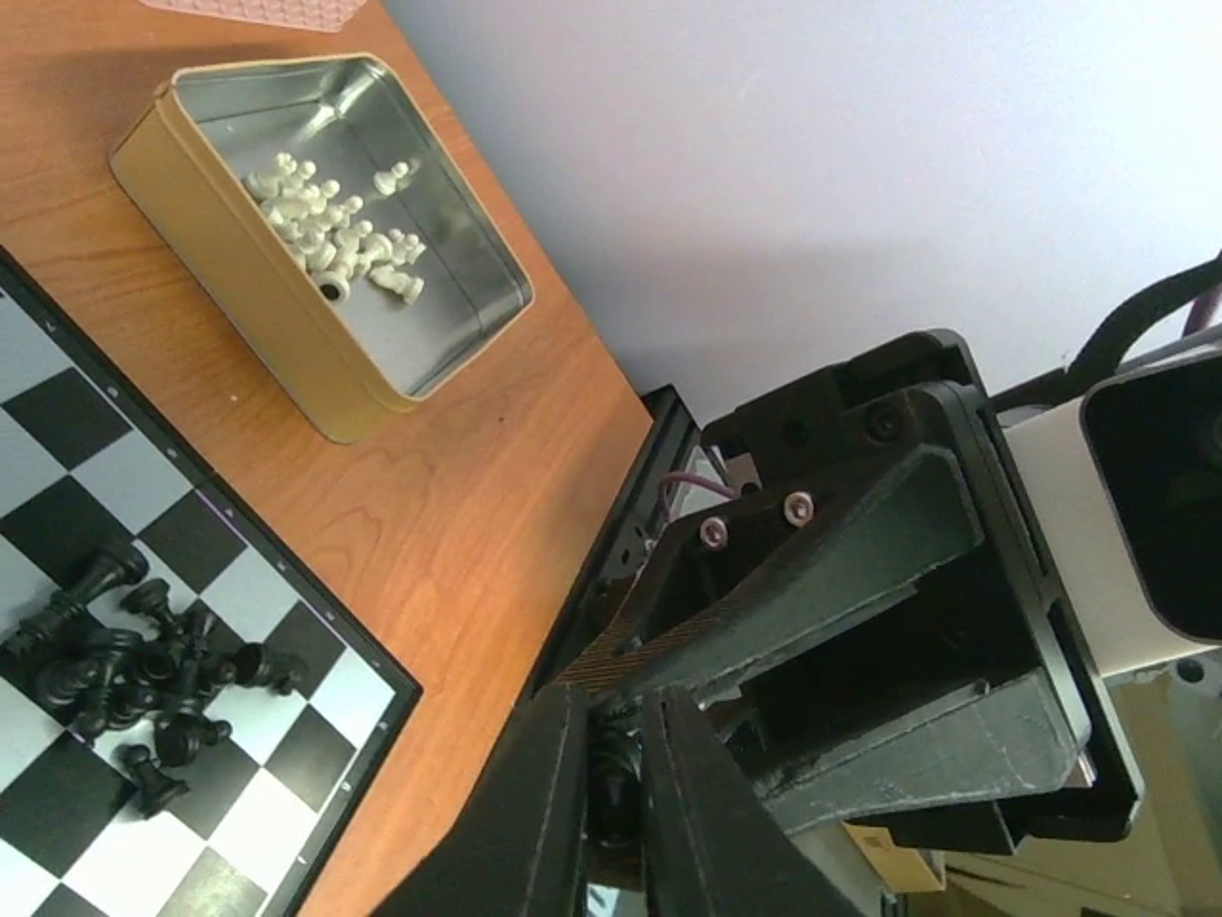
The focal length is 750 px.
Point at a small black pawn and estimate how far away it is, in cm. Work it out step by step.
Position in the image: (159, 788)
Edge pixels: (125, 748), (167, 803)
Apparent size = sqrt((167 - 125)**2 + (803 - 748)**2) = 69 px
True size ~ 2.4 cm
Distance = focal length * true size / apparent size = 750 * 2.4 / 69 = 26.1 cm
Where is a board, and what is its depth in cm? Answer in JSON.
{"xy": [100, 472], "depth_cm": 27.8}
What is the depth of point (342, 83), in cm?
46.4
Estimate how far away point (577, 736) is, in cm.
8.2
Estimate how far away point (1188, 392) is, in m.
0.104
